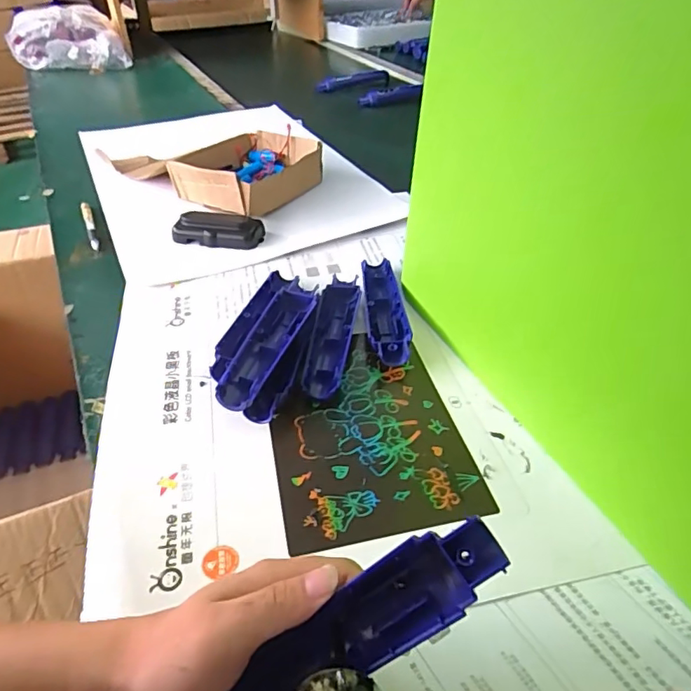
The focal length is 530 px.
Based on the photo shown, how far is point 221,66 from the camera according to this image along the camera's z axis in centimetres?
150.8

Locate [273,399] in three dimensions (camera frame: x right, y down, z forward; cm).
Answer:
(-5.7, 4.3, 42.4)

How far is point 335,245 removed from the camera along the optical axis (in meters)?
0.653

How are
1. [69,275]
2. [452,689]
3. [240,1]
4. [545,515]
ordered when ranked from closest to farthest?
1. [452,689]
2. [545,515]
3. [69,275]
4. [240,1]

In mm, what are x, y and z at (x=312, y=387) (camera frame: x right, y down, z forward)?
(-29, 37, 466)

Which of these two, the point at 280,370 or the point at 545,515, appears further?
the point at 280,370

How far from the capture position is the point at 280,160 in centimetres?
80.8

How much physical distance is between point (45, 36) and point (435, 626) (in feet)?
5.311

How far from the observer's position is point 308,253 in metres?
0.640

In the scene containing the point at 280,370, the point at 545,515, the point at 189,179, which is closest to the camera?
the point at 545,515

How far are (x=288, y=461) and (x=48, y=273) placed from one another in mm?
723

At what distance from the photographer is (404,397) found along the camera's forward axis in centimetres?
45.5

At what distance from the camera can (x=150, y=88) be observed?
131.5 centimetres

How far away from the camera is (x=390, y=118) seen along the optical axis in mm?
1128

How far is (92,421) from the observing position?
0.430m

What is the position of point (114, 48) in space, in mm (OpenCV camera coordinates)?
(-581, -746, 1335)

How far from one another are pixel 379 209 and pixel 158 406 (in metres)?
0.420

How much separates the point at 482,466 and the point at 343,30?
155.0 cm

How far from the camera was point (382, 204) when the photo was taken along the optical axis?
2.418ft

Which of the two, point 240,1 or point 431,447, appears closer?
point 431,447

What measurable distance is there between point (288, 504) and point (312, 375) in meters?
0.124

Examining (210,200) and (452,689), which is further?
(210,200)

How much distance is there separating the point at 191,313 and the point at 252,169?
0.336 metres
